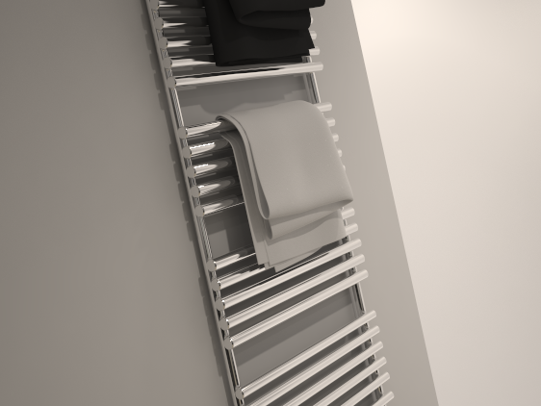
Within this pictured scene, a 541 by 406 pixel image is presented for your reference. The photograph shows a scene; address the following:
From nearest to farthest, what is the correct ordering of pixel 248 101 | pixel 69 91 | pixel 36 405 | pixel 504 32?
pixel 36 405 < pixel 69 91 < pixel 248 101 < pixel 504 32

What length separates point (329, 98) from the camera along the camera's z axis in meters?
1.92

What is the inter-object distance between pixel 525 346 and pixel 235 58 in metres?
2.28

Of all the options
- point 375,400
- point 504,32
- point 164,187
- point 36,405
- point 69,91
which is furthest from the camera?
point 504,32

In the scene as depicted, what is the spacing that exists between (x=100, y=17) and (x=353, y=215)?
2.38 ft

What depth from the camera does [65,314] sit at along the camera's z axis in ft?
4.22

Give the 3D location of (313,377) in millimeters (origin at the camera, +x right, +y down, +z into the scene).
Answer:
(87, 349, 1741)

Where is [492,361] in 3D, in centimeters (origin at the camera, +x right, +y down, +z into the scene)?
(89, 63, 346)

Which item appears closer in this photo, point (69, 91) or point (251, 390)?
point (69, 91)

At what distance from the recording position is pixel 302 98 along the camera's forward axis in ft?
6.03

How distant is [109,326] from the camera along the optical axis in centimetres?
135

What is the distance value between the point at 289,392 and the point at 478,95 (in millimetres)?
1932

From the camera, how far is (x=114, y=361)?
1.35m

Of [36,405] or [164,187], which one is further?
[164,187]

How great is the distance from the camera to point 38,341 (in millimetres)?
1246

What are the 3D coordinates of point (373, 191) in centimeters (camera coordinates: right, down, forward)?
(25, -3, 202)

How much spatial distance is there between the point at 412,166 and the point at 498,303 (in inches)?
25.3

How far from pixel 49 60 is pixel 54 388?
19.2 inches

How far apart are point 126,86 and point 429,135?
218cm

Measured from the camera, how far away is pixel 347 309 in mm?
1870

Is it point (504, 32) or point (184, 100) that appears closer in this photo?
point (184, 100)

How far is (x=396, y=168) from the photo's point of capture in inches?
140

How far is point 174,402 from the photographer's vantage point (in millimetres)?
1438
